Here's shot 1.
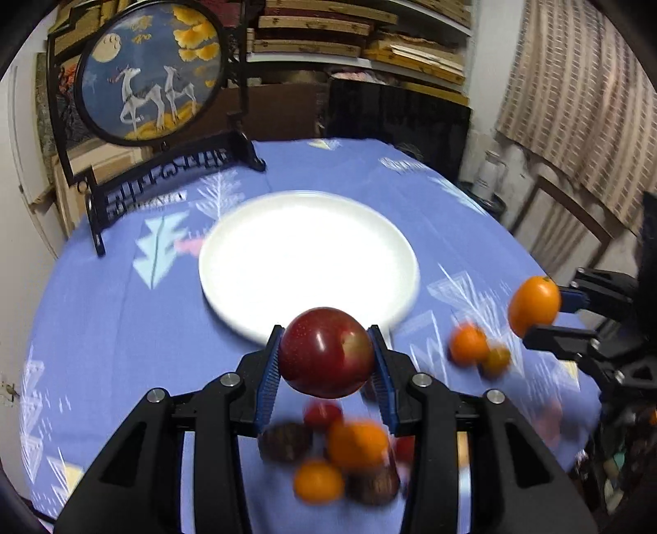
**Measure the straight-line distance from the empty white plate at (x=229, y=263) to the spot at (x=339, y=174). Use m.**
0.336

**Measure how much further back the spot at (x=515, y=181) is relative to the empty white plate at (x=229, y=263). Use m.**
0.850

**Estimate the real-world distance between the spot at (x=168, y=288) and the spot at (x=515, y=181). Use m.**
1.689

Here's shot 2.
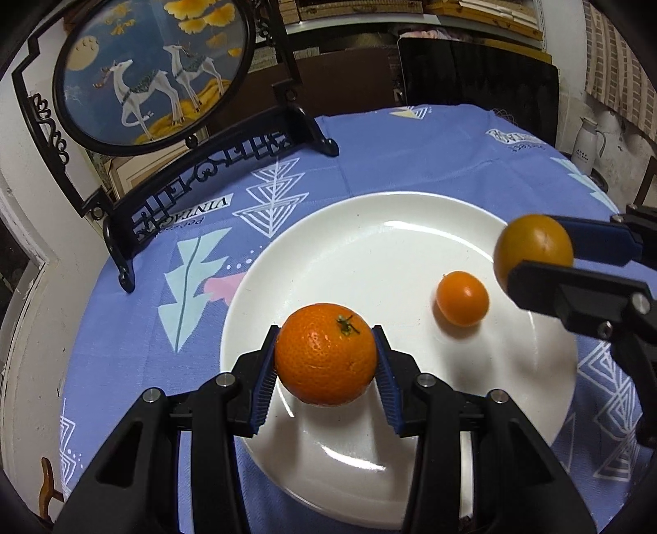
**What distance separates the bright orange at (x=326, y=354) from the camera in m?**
0.086

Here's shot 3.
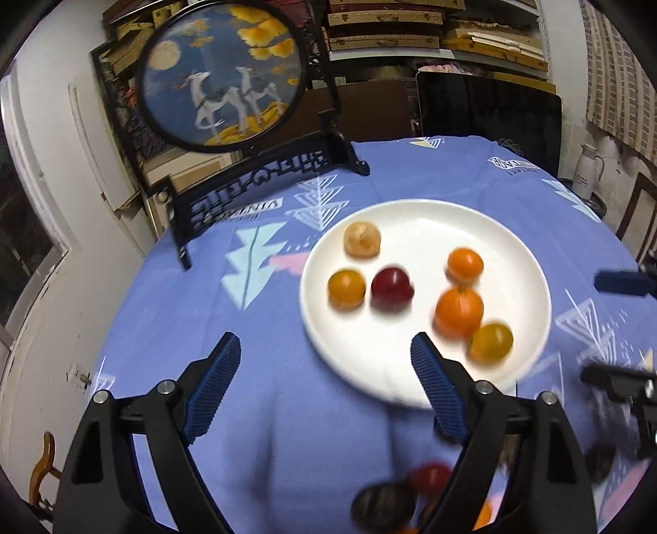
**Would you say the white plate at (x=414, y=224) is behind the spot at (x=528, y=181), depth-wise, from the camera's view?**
No.

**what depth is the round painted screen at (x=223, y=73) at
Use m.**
0.292

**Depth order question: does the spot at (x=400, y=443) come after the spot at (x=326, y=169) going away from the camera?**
No.

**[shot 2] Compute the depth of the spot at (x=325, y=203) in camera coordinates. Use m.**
0.292

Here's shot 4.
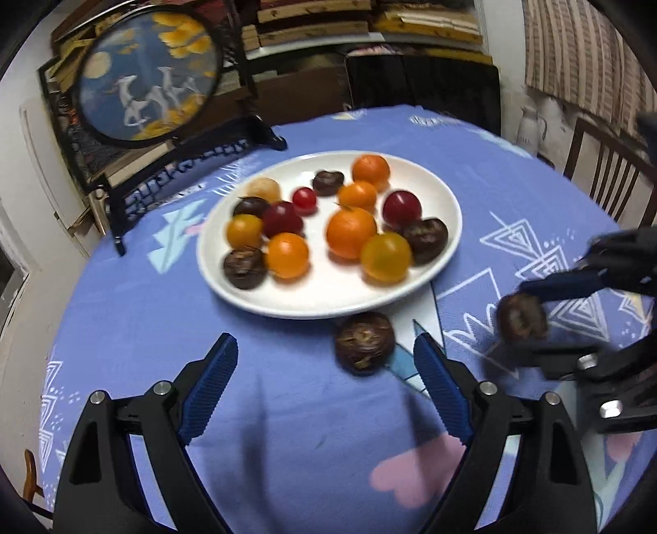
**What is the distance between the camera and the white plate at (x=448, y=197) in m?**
0.216

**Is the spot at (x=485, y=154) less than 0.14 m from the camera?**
No.

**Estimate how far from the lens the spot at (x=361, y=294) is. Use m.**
0.186

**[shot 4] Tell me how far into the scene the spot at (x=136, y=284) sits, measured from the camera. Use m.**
0.257

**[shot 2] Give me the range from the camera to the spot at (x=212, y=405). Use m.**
0.061

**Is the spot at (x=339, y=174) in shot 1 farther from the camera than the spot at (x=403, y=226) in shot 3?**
Yes.

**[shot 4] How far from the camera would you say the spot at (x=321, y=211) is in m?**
0.271

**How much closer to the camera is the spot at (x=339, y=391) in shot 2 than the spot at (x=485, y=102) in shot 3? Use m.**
0.731

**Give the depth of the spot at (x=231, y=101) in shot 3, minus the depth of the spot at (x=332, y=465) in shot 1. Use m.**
0.187

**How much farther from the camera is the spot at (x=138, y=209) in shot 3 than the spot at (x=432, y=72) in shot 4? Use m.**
0.247

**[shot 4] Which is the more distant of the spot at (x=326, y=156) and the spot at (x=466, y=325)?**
spot at (x=326, y=156)

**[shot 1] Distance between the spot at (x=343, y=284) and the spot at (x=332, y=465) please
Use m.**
0.195

